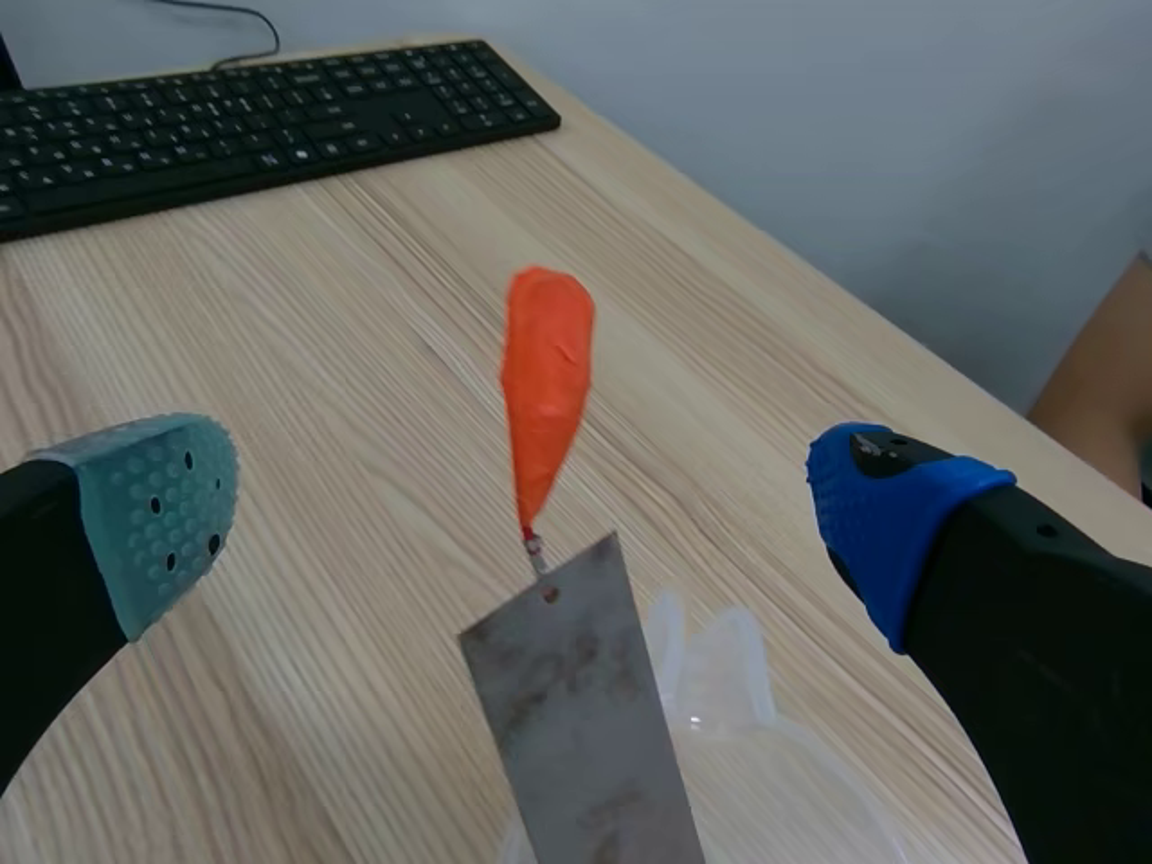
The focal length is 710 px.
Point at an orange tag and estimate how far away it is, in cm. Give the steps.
Location: (544, 389)
Edges: (504, 402), (585, 407)
Size in pixels = sqrt((585 - 504)**2 + (407 - 402)**2) = 81 px
True size ~ 1.6 cm
Depth = focal length * true size / size in pixels = 710 * 1.6 / 81 = 14.0 cm
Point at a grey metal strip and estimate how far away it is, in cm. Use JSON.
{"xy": [582, 722], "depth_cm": 15.4}
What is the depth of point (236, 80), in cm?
45.2
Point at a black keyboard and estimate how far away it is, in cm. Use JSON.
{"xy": [252, 116], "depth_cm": 43.3}
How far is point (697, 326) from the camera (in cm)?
40.3
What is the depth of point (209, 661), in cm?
23.8
